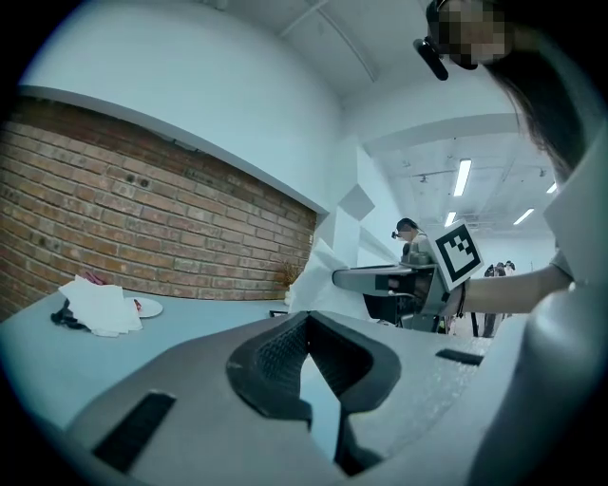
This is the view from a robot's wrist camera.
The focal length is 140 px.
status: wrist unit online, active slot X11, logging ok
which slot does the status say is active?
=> The active slot is X11.
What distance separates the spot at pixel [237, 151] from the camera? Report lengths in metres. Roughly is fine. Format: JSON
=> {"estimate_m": 0.57}
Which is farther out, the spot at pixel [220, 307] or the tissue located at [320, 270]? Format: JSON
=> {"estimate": "spot at pixel [220, 307]"}
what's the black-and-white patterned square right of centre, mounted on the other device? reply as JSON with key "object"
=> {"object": "fiducial marker"}
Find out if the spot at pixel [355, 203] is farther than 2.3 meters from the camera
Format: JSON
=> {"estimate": false}
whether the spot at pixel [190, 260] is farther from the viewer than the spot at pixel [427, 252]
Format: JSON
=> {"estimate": true}
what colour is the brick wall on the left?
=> The brick wall is reddish-brown.
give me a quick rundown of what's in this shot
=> A fisheye view past dark gripper jaws shows a pale table with white tissue-like sheets and a plate, a brick wall behind it, a second hand-held device with a square marker, and people in a bright room.
